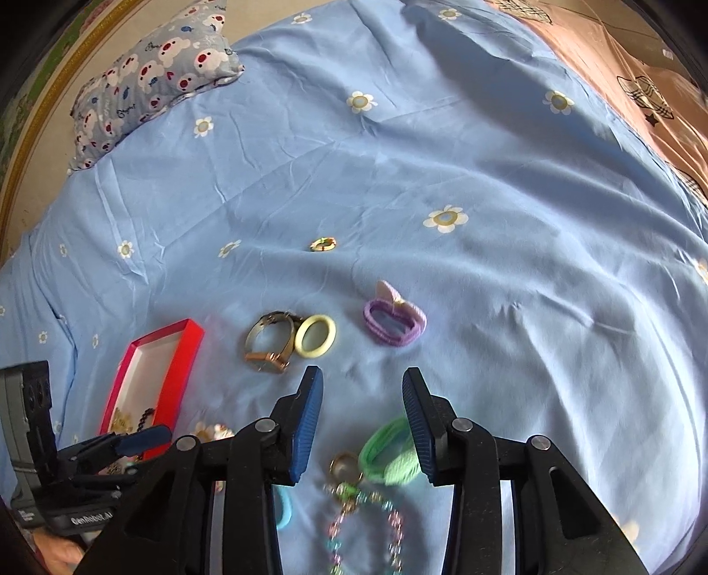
Q1. Let me know whether the point at [162, 141] is farther from the camera than 200 mm. True or false?
A1. true

Q2. Let me know whether the blue daisy-print sheet at pixel [443, 155] is farther from the camera than 190 mm. True or false?
A2. true

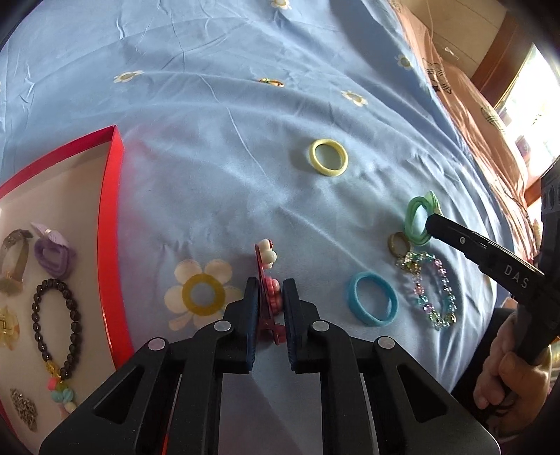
Q3. Let me know whether the red box at pixel [107, 224] is farther from the camera than 200 mm. True or false?
A3. false

Q4. Let me know whether the point at [287, 155] is farther from the camera than 100 mm. True or false?
A4. true

